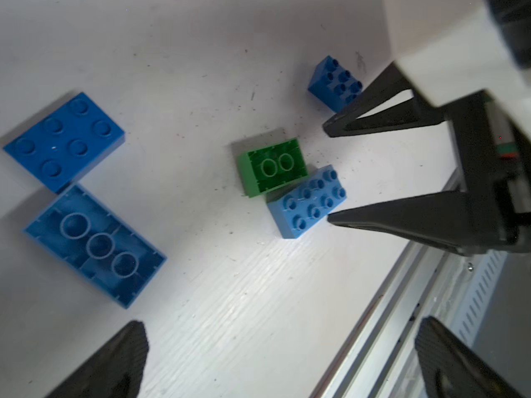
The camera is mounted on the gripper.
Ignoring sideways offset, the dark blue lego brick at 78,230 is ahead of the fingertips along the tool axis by 6.0 centimeters.
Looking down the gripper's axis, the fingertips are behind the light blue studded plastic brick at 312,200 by 13.2 centimeters.
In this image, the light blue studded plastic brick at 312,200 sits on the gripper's right.
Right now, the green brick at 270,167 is 13.5 centimeters from the gripper tips.
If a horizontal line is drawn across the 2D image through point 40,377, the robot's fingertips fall above it.
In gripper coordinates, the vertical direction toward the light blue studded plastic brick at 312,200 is down.
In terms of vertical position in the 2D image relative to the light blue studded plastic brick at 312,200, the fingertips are further down.
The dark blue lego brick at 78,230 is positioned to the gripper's left.
